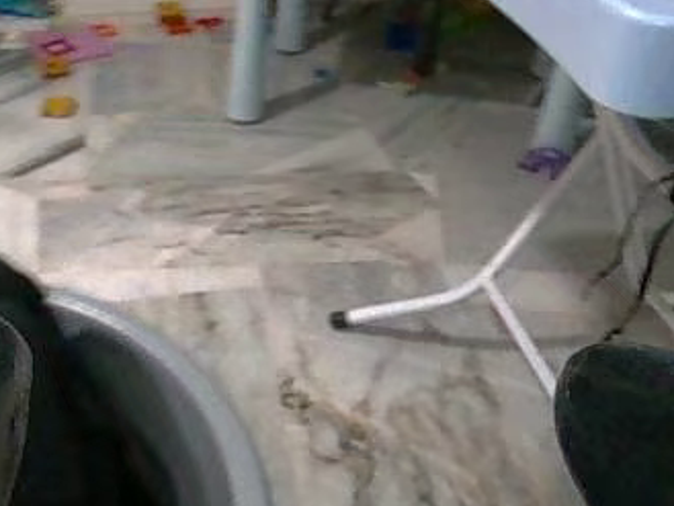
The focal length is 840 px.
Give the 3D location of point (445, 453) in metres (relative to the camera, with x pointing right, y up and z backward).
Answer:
(0.142, -0.265, -1.106)

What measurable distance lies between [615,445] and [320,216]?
4.681 feet

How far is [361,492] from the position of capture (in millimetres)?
1036

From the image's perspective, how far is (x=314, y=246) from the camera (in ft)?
4.72

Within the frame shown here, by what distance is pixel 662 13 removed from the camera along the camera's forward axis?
1.209ft

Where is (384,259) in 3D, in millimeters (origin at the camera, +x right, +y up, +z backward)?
(77, -12, -1431)

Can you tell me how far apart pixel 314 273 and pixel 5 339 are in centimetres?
128.9

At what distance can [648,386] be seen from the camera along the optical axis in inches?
3.52

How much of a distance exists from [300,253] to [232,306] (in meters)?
0.18

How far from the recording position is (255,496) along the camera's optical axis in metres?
0.31

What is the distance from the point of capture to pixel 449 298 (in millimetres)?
1246

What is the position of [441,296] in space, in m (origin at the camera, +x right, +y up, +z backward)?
(0.152, -0.065, -1.256)

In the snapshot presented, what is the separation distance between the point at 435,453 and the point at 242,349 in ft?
1.04

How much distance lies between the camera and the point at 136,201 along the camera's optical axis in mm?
1494

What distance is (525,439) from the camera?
114.2cm

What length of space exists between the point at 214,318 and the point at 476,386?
399 mm

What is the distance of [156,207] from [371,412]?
1.921 feet

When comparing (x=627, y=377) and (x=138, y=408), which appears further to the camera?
(x=138, y=408)

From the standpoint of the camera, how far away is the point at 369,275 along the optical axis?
139.0cm

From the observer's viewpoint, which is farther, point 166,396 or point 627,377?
point 166,396
